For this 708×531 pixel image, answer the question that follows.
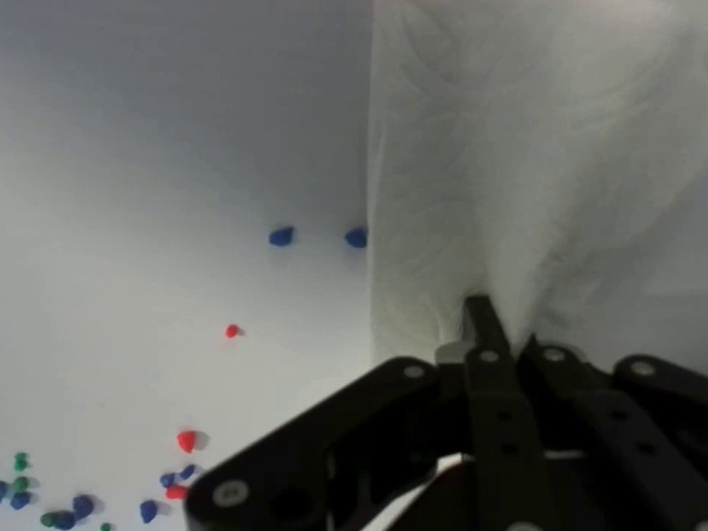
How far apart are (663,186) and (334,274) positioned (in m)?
0.104

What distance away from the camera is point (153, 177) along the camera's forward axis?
0.536 feet

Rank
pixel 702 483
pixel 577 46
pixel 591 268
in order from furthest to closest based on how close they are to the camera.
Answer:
1. pixel 591 268
2. pixel 577 46
3. pixel 702 483

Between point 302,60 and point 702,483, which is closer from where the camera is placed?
point 702,483

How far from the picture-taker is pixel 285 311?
17.6 cm

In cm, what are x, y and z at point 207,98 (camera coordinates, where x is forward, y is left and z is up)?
(15.6, 4.1, 4.7)

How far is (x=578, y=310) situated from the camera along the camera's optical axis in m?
0.171

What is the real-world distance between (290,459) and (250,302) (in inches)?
3.42

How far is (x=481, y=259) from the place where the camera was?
6.39 inches

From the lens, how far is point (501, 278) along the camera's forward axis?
0.523 feet

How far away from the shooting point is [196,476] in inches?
7.75

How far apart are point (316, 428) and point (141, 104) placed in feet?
0.351

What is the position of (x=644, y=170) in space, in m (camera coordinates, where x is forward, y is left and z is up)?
(0.154, -0.086, 0.028)

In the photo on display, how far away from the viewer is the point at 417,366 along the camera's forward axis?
0.120m

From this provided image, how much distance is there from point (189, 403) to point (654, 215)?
16.2 centimetres

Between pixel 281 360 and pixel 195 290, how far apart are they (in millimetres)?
36

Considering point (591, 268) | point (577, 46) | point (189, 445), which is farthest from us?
point (189, 445)

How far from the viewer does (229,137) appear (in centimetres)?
15.9

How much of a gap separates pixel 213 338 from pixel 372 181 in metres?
0.073

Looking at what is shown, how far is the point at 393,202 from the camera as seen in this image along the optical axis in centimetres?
16.2

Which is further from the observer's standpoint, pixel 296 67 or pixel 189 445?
pixel 189 445

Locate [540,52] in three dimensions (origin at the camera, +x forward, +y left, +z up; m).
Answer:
(0.144, -0.051, 0.058)

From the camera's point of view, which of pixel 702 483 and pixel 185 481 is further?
pixel 185 481
